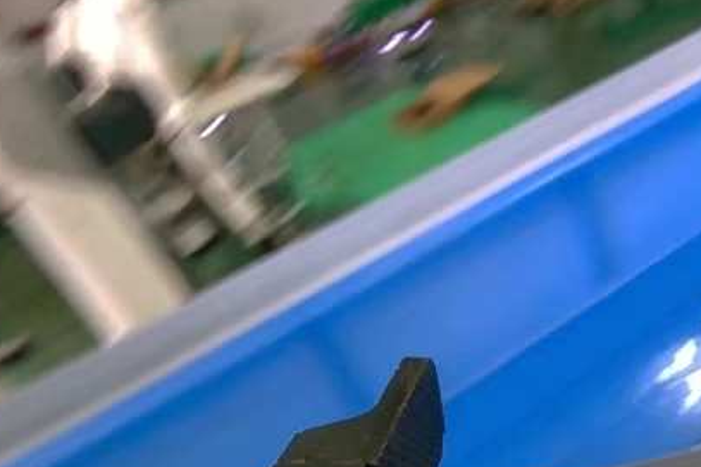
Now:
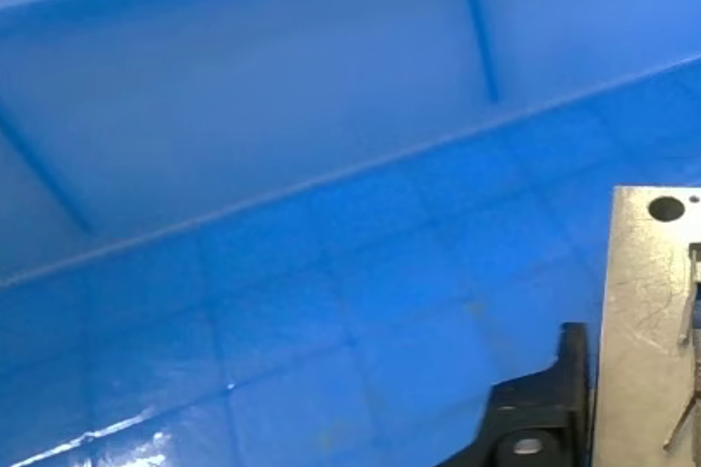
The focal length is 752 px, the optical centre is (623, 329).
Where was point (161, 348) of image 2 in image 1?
out of view
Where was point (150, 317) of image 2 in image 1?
out of view
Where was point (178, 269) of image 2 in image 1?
out of view
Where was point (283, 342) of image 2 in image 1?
out of view
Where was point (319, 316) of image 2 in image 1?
out of view
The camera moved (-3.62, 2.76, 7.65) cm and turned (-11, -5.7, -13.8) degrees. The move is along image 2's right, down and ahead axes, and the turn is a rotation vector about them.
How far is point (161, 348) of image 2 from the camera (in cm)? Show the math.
In image 1: out of view, so can't triangulate
Depth by eye ~ 22.3 cm
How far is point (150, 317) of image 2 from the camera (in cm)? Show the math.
In image 1: out of view, so can't triangulate
Depth by eye ~ 23.0 cm
